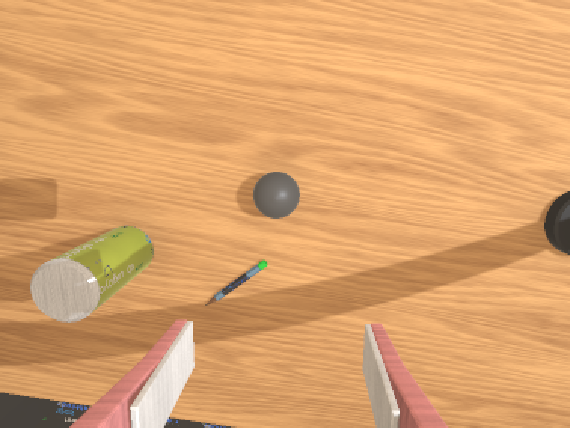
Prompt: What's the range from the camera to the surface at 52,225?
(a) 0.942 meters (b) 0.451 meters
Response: b

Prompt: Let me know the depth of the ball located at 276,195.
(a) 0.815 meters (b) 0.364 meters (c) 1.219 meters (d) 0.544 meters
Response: b

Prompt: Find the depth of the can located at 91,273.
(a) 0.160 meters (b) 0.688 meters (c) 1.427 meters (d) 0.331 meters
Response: d

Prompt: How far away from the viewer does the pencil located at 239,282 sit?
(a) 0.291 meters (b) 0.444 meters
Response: b

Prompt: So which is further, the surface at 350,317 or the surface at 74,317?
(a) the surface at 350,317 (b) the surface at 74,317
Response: a

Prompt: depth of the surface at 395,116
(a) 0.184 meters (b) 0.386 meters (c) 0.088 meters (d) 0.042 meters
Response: b

